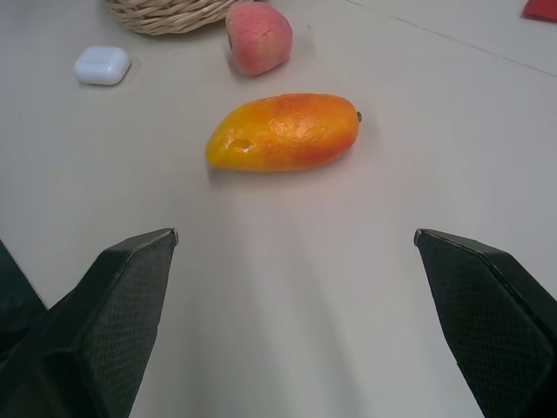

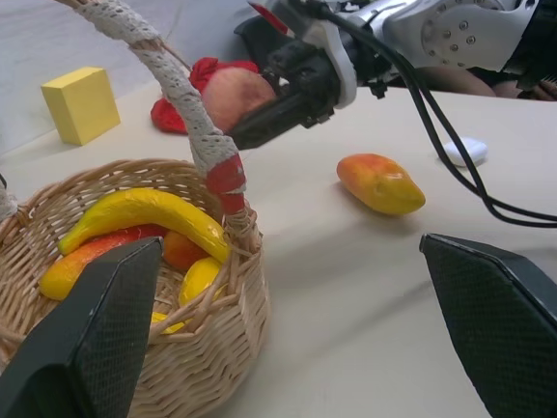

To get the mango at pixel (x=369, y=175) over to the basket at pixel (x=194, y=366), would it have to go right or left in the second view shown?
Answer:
left
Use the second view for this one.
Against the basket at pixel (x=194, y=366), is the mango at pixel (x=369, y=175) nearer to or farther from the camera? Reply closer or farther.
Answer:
farther
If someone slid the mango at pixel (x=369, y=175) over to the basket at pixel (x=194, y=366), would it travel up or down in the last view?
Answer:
down
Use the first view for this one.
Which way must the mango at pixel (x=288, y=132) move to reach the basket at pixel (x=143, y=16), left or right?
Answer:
left
